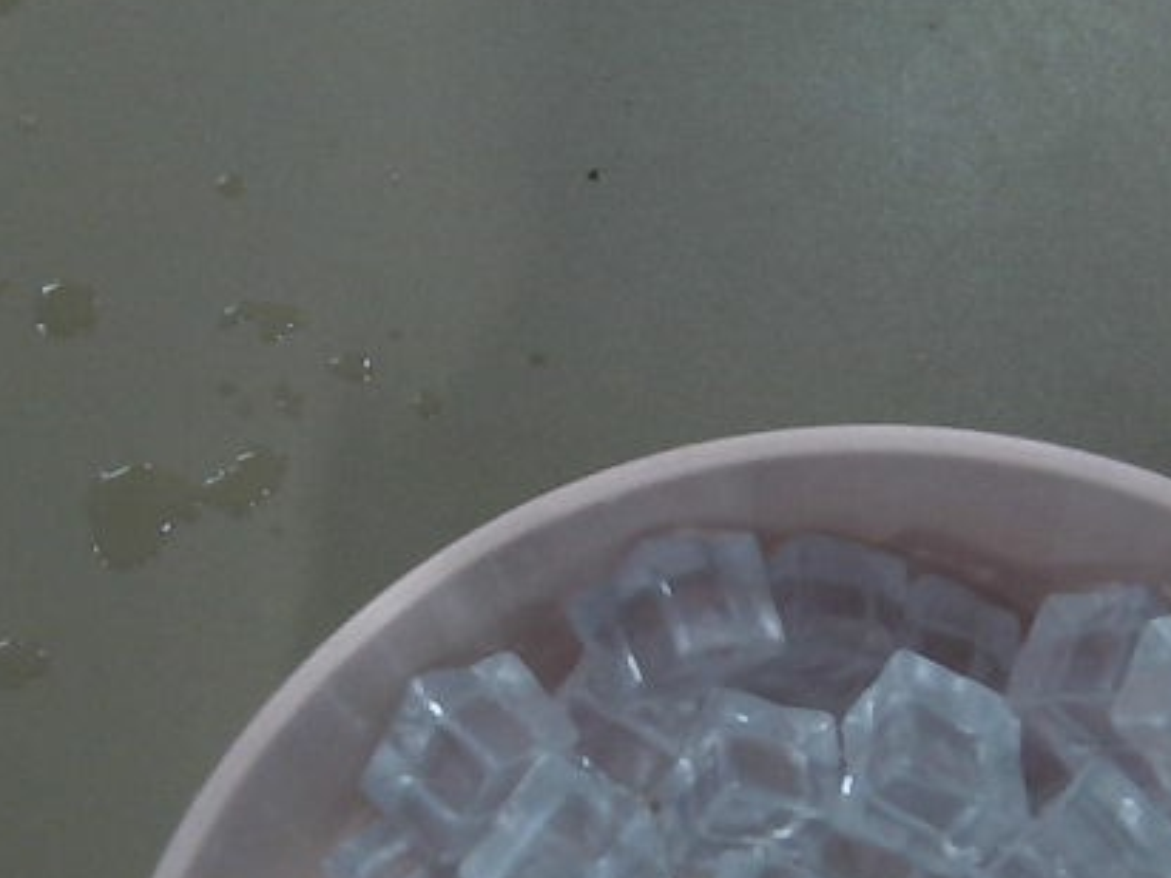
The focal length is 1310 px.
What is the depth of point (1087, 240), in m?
0.259
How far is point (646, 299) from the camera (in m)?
0.264
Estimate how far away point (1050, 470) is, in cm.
16.2
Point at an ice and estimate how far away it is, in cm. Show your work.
Position in the image: (470, 728)
Opposite edges: (389, 814), (530, 674)
Apparent span = sqrt((530 - 389)**2 + (814 - 674)**2) = 199 px
Physical span ~ 3.0 cm
Distance = focal length * physical span / apparent span = 1310 * 3.0 / 199 = 19.7 cm
